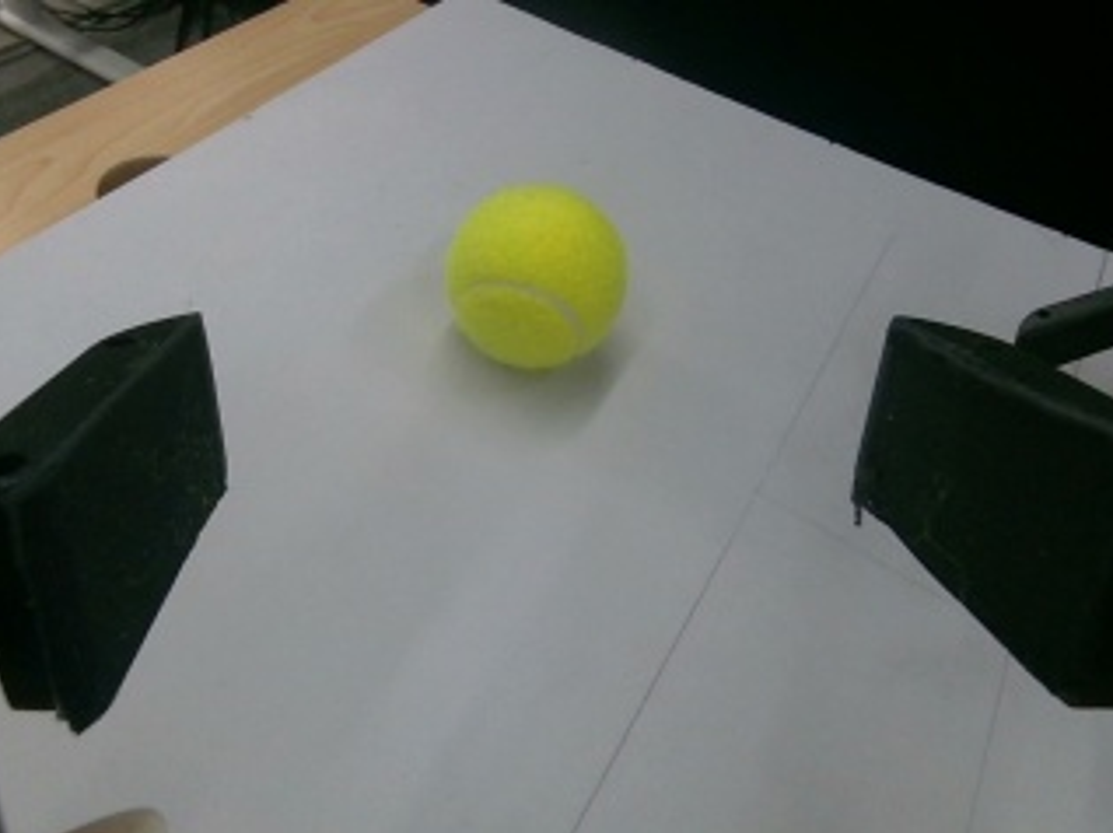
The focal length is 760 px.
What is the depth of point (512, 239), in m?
0.253
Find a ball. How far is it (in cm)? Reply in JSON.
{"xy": [537, 278], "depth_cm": 25.2}
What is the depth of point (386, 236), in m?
0.339
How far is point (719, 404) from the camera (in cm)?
29.9
